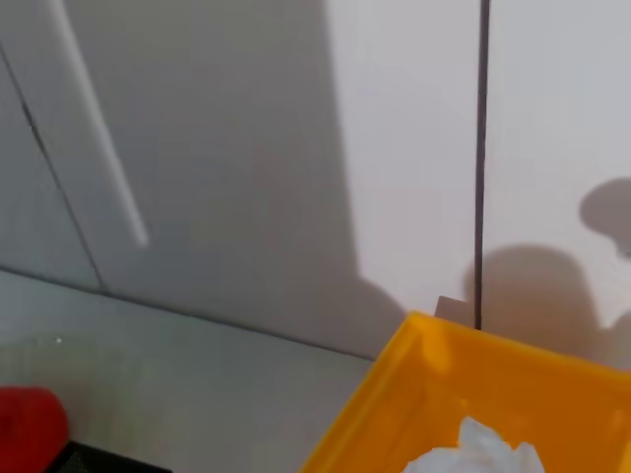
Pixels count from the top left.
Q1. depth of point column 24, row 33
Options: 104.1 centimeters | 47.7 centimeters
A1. 47.7 centimeters

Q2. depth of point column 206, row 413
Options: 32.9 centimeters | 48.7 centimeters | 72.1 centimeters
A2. 48.7 centimeters

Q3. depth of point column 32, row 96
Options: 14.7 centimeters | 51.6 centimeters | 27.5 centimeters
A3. 51.6 centimeters

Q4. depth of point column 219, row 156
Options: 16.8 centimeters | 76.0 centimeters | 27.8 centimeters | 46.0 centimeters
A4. 46.0 centimeters

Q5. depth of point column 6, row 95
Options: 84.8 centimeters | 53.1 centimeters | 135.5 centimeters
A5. 53.1 centimeters

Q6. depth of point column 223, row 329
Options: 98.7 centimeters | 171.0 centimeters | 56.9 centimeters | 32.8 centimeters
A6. 56.9 centimeters

